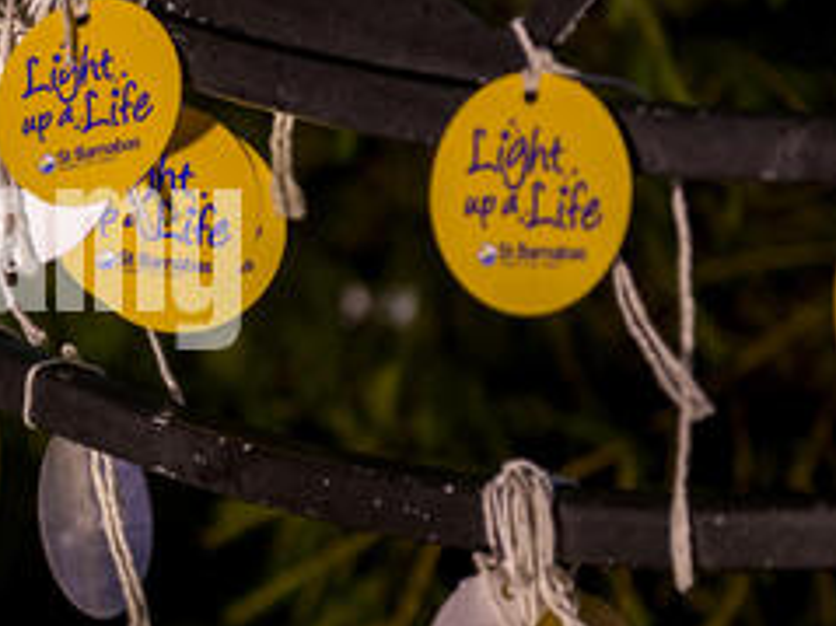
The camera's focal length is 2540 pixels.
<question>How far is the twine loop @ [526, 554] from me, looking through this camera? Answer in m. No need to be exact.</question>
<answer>approximately 0.56 metres</answer>
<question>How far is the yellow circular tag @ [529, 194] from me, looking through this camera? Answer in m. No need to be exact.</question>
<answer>approximately 0.55 metres</answer>
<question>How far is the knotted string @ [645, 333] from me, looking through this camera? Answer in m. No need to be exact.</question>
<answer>approximately 0.58 metres</answer>
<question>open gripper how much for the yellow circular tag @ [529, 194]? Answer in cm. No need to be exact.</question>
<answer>approximately 5 centimetres</answer>
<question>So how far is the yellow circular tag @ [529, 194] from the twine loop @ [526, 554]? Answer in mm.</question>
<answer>approximately 80 millimetres</answer>
